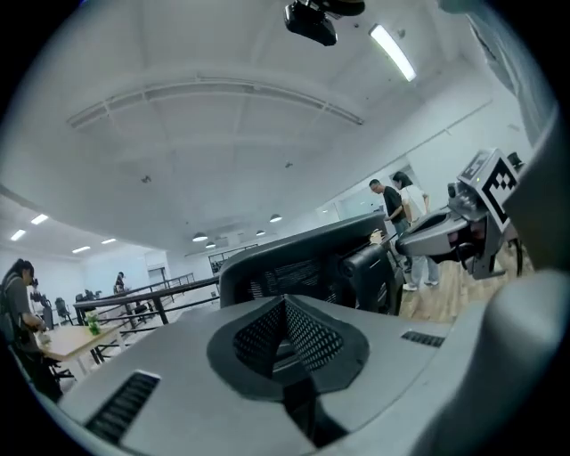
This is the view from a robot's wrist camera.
Seen from the camera, which is farther off, the spot at pixel (199, 118) or the spot at pixel (211, 174)? Reply in plain English. -> The spot at pixel (211, 174), it's more distant.
Compare the spot at pixel (360, 120) with the spot at pixel (254, 191): which one is closer to the camera? Reply in plain English. -> The spot at pixel (360, 120), by the look of it.
How far does the spot at pixel (194, 195) sit from the spot at pixel (199, 118)? Reply in plain English. -> Roughly 2.21 m in a straight line.
Is the spot at pixel (194, 195) or is the spot at pixel (383, 125) the farther one from the camera? Reply in plain English. -> the spot at pixel (194, 195)
From the spot at pixel (254, 191), how far is the spot at pixel (307, 118)? Reply in plain English. -> 2.67 m or so.
